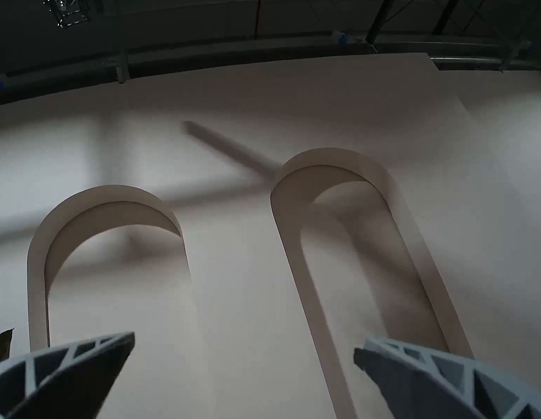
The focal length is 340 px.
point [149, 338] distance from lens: 162 centimetres
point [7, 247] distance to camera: 154 centimetres
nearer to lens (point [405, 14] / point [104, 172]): Point [104, 172]
